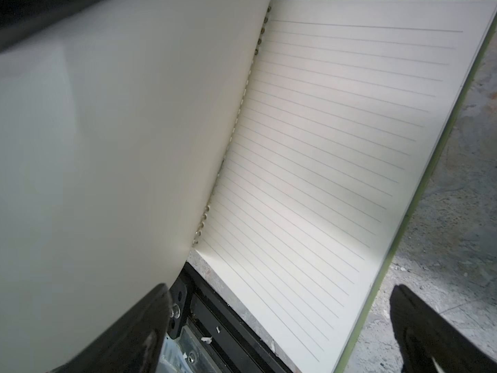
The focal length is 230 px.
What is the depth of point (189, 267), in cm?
27.3
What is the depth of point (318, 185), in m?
0.185
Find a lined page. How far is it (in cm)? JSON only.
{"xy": [361, 68], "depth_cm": 17.2}
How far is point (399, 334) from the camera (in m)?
0.090
